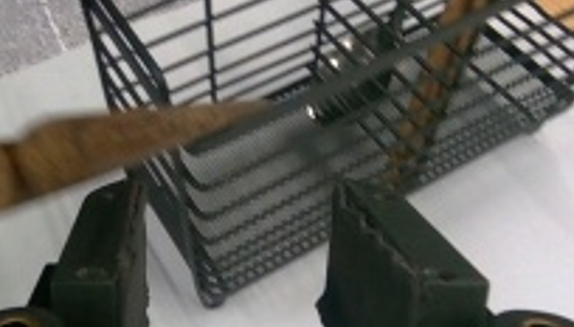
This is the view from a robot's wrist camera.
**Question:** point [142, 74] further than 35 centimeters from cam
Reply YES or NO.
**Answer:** NO.

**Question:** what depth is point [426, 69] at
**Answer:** 25.6 centimeters.

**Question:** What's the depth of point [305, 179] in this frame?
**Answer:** 30.8 centimeters.

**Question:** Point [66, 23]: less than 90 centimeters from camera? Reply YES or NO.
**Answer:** NO.

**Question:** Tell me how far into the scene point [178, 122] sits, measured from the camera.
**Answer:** 14.4 centimeters.

